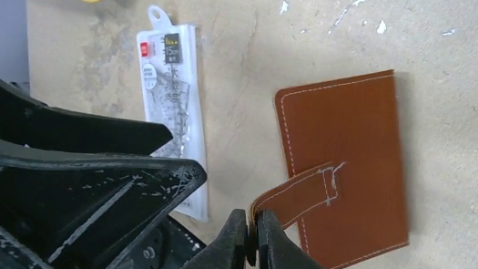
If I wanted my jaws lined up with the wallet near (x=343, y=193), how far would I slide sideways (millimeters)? 49 mm to the right, more or less.
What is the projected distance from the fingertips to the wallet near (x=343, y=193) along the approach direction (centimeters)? Roughly 3.3 cm.
